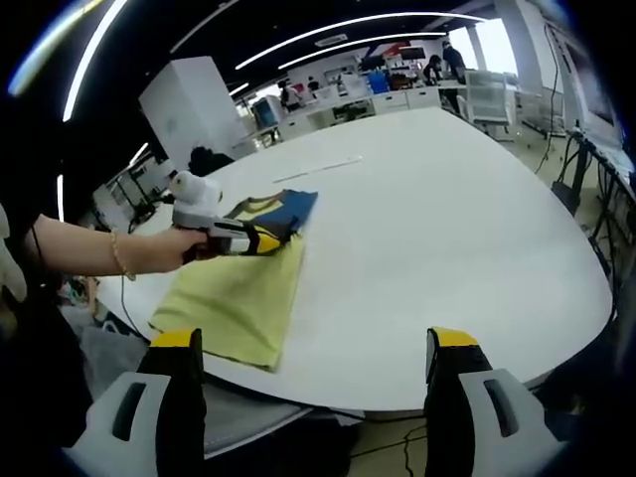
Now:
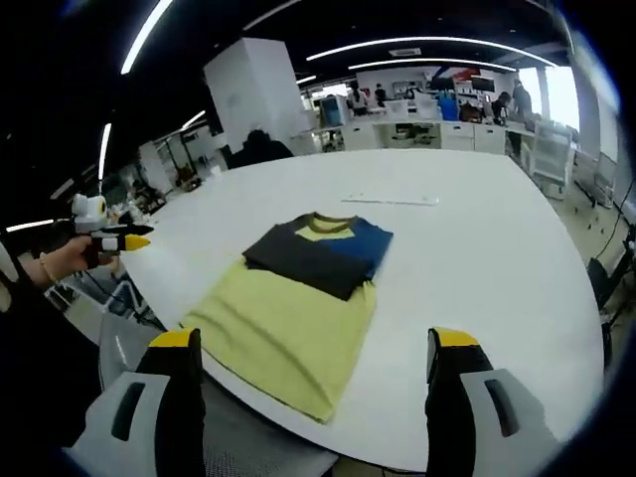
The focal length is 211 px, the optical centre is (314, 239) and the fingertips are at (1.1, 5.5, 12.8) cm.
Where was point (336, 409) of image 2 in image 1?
[281, 353]
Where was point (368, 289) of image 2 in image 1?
[295, 241]
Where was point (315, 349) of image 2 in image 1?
[256, 304]
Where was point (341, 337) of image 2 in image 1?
[276, 287]
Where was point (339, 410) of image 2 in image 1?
[284, 353]
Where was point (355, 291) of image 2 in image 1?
[284, 247]
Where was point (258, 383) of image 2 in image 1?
[213, 349]
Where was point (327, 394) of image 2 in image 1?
[270, 341]
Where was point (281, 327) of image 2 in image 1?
[228, 296]
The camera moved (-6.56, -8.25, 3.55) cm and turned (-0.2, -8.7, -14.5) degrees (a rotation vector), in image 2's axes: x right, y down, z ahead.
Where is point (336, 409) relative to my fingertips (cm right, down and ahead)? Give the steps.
Same point in image 1: (281, 353)
Lens distortion: too large to triangulate
Depth ≈ 19.8 cm
Right of the camera ≈ 2.8 cm
Down from the camera ≈ 21.2 cm
Offset = (right, down, depth) - fingertips = (2.8, 21.2, 19.8) - (1.1, 5.5, 12.8) = (1.7, 15.7, 7.0) cm
Would the fingertips close on that exact spot? no
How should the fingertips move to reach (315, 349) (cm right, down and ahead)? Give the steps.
Same point in image 1: (256, 304)
Lens distortion: too large to triangulate
Depth ≈ 27.6 cm
Right of the camera ≈ 0.2 cm
Down from the camera ≈ 15.9 cm
Offset = (right, down, depth) - fingertips = (0.2, 15.9, 27.6) - (1.1, 5.5, 12.8) = (-0.9, 10.4, 14.8) cm
Would the fingertips close on that exact spot? no
